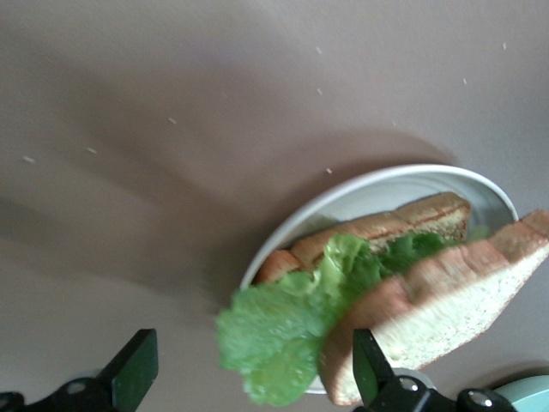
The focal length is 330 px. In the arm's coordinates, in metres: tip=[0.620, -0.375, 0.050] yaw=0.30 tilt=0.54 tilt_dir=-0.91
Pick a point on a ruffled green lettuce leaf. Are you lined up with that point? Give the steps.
Ruffled green lettuce leaf: pixel (283, 330)
Where the gripper would land: (253, 321)
Offset right in the picture ≈ 0.015 m
Offset up in the picture ≈ -0.007 m
Picture right, in the arm's axes = (cos(yaw), sin(yaw)) = (cos(0.30), sin(0.30)) = (0.955, 0.296)
Picture up, in the arm's axes = (-sin(yaw), cos(yaw)) = (-0.296, 0.955)
Move = offset right × picture right + offset up × picture up = 0.015 × (0.955, 0.296) + (-0.007) × (-0.296, 0.955) = (0.016, -0.002) m
Target = tip + move = (0.620, -0.375) + (0.016, -0.002) = (0.636, -0.377) m
Length of the move = √(0.016² + (-0.002)²) = 0.016 m
Lined up (within 0.02 m)? 0.016 < 0.02, so yes
